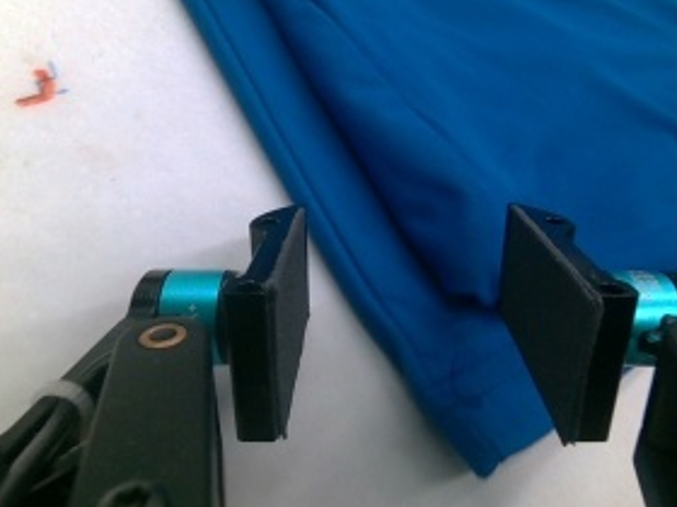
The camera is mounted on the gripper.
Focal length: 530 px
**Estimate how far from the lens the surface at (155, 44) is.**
That's 13.4 centimetres.

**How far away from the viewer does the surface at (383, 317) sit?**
Approximately 12.1 centimetres.

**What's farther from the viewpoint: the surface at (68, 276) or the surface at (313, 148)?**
The surface at (313, 148) lies farther out.

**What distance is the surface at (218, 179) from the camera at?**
Approximately 12.1 centimetres.

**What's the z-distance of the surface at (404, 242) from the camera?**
12.0 centimetres or so.

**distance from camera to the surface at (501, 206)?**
About 12.1 centimetres.

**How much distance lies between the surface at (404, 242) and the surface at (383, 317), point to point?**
I'd say 1.8 centimetres.

